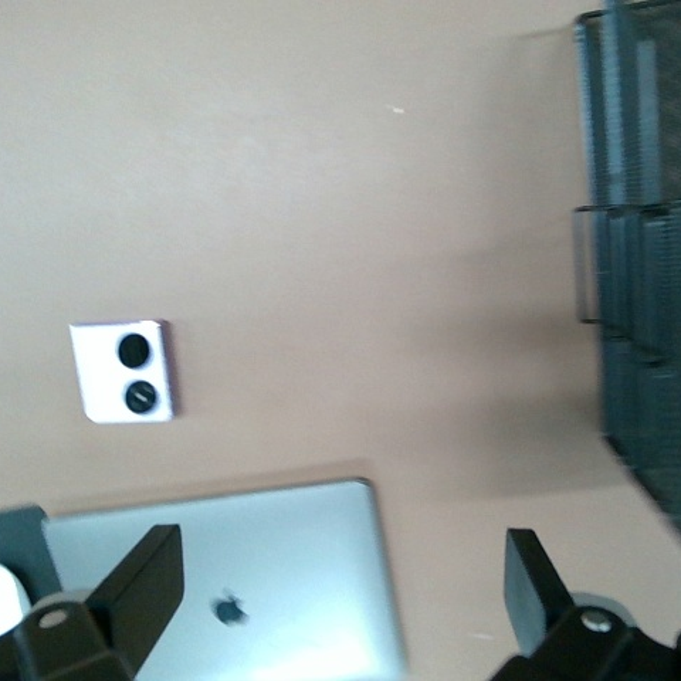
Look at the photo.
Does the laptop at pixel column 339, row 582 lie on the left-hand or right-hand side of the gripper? left
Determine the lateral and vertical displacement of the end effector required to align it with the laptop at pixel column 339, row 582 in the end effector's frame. left 2.8 centimetres, then down 19.7 centimetres
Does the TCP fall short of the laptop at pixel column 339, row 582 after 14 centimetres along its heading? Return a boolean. true
